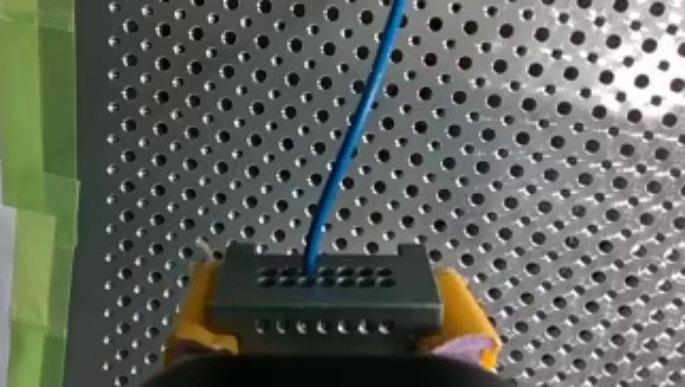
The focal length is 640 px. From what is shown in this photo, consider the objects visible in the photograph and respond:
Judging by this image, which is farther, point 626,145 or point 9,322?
point 9,322

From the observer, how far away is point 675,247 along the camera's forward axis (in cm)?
39.8

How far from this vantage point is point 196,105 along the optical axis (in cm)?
39.7

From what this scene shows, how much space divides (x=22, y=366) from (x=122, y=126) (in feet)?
0.628

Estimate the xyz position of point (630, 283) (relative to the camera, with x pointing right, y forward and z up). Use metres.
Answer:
(0.179, 0.408, -0.056)

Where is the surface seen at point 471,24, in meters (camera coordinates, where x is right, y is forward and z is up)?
(0.076, 0.383, 0.100)

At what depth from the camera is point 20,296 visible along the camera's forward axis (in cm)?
43.1

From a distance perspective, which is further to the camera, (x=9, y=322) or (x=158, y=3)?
(x=9, y=322)

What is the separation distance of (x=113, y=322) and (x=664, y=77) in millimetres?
377

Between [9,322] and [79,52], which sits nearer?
[79,52]

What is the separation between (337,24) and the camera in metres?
0.376

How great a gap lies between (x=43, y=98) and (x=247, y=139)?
0.430 feet

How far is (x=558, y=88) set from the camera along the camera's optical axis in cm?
37.9

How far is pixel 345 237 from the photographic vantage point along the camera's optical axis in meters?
0.408

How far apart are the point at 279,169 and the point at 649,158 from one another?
0.723 feet

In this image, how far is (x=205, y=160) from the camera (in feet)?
1.314

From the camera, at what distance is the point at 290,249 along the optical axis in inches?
16.27
